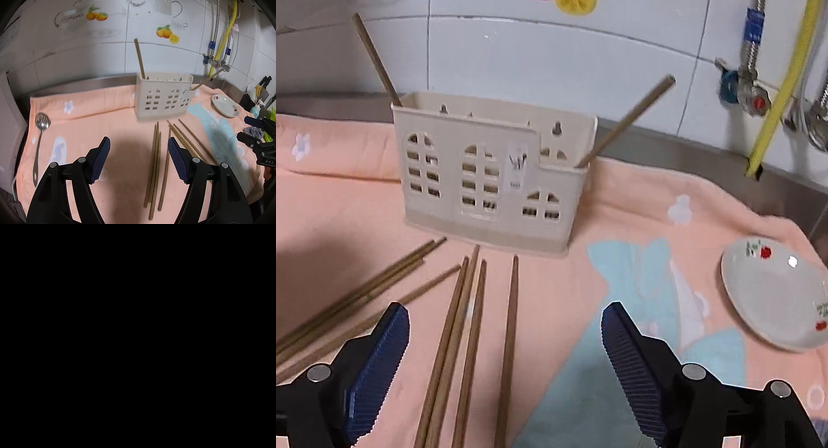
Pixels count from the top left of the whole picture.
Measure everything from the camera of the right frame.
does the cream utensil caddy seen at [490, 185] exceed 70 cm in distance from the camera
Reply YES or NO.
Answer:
NO
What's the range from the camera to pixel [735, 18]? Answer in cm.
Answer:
29.7 cm
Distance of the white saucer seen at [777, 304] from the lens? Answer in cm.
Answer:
33.4 cm
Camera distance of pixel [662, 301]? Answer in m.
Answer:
0.331 m
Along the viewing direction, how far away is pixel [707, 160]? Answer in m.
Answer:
0.388 m
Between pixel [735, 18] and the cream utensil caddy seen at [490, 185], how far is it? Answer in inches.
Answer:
13.9 in
